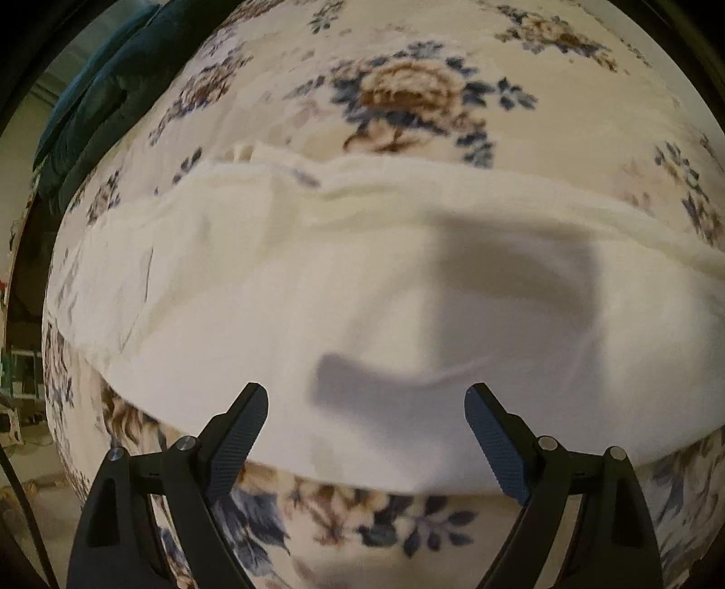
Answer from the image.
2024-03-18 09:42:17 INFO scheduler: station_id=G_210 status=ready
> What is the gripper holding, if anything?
The gripper isn't holding anything.
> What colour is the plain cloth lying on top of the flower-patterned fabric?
White or cream
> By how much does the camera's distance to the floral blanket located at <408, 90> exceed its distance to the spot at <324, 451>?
51 mm
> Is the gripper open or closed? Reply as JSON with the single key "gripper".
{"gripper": "open"}
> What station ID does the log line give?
The station ID in the log line is G_210.
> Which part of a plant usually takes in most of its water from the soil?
A plant usually takes in most of its water through its roots.
